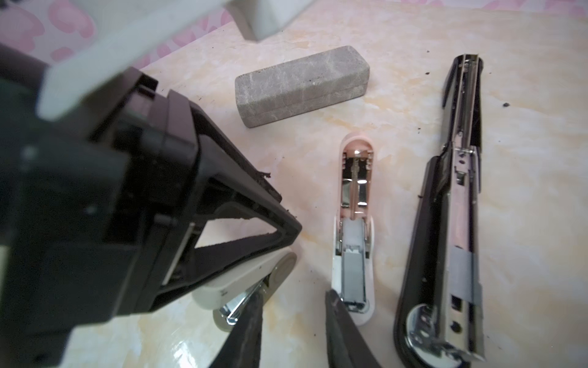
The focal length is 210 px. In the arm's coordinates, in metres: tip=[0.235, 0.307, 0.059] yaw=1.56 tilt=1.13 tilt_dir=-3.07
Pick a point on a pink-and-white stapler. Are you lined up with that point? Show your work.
Pink-and-white stapler: pixel (353, 223)
Where the gripper would land if lowered vertically: (304, 318)
Error right in the picture ≈ 0.039 m
Error up in the picture ≈ 0.050 m
Picture right, in the arm's axes = (cos(yaw), sin(yaw)) = (cos(1.56), sin(1.56)) = (0.011, 1.000)
Picture up, in the arm's axes = (-sin(yaw), cos(yaw)) = (-1.000, 0.011)
Move = error right × picture right + error up × picture up = 0.039 × (0.011, 1.000) + 0.050 × (-1.000, 0.011) = (-0.050, 0.040) m
Target = tip + move = (0.235, 0.307) + (-0.050, 0.040) = (0.185, 0.347) m
Length of the move = √((-0.050)² + 0.040²) = 0.064 m
Lined up (within 0.02 m)? 0.064 ≥ 0.02, so no
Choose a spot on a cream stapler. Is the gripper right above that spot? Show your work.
Cream stapler: pixel (242, 280)
Where the gripper would land if lowered vertically: (304, 318)
Error right in the picture ≈ -0.026 m
Error up in the picture ≈ 0.011 m
Picture right, in the arm's axes = (cos(yaw), sin(yaw)) = (cos(1.56), sin(1.56)) = (0.011, 1.000)
Picture up, in the arm's axes = (-sin(yaw), cos(yaw)) = (-1.000, 0.011)
Move = error right × picture right + error up × picture up = -0.026 × (0.011, 1.000) + 0.011 × (-1.000, 0.011) = (-0.011, -0.026) m
Target = tip + move = (0.235, 0.307) + (-0.011, -0.026) = (0.224, 0.281) m
Length of the move = √((-0.011)² + (-0.026)²) = 0.028 m
Lined up (within 0.02 m)? 0.028 ≥ 0.02, so no
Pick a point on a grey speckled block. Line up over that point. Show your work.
Grey speckled block: pixel (302, 86)
Where the gripper would land if lowered vertically: (304, 318)
Error right in the picture ≈ 0.011 m
Error up in the picture ≈ 0.207 m
Picture right, in the arm's axes = (cos(yaw), sin(yaw)) = (cos(1.56), sin(1.56)) = (0.011, 1.000)
Picture up, in the arm's axes = (-sin(yaw), cos(yaw)) = (-1.000, 0.011)
Move = error right × picture right + error up × picture up = 0.011 × (0.011, 1.000) + 0.207 × (-1.000, 0.011) = (-0.207, 0.013) m
Target = tip + move = (0.235, 0.307) + (-0.207, 0.013) = (0.028, 0.320) m
Length of the move = √((-0.207)² + 0.013²) = 0.207 m
Lined up before moving (within 0.02 m)? 0.207 ≥ 0.02, so no
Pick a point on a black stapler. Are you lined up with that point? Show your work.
Black stapler: pixel (452, 223)
Where the gripper would land if lowered vertically: (304, 318)
Error right in the picture ≈ 0.098 m
Error up in the picture ≈ 0.042 m
Picture right, in the arm's axes = (cos(yaw), sin(yaw)) = (cos(1.56), sin(1.56)) = (0.011, 1.000)
Picture up, in the arm's axes = (-sin(yaw), cos(yaw)) = (-1.000, 0.011)
Move = error right × picture right + error up × picture up = 0.098 × (0.011, 1.000) + 0.042 × (-1.000, 0.011) = (-0.041, 0.098) m
Target = tip + move = (0.235, 0.307) + (-0.041, 0.098) = (0.194, 0.405) m
Length of the move = √((-0.041)² + 0.098²) = 0.106 m
Lined up (within 0.02 m)? 0.106 ≥ 0.02, so no
